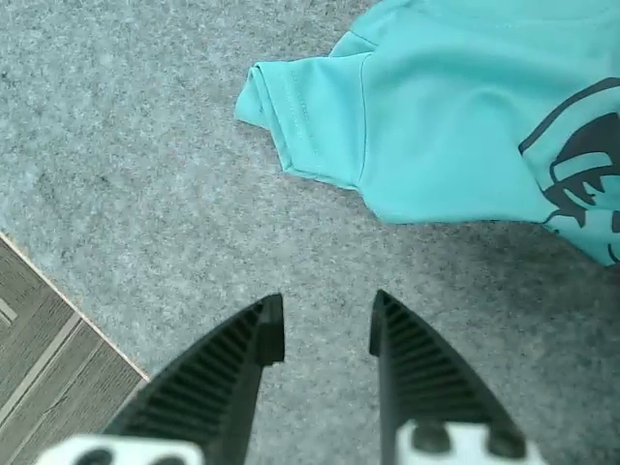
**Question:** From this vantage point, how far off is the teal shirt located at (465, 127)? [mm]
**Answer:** ~215 millimeters

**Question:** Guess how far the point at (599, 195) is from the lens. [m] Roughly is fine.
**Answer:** ~0.21 meters

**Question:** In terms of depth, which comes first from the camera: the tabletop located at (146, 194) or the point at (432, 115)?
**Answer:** the point at (432, 115)

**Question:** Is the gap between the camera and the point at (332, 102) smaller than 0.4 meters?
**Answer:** yes

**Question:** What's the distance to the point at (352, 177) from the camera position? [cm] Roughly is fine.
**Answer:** ~25 centimeters

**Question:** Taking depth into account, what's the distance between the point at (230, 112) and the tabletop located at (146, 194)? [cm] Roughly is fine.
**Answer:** ~8 centimeters

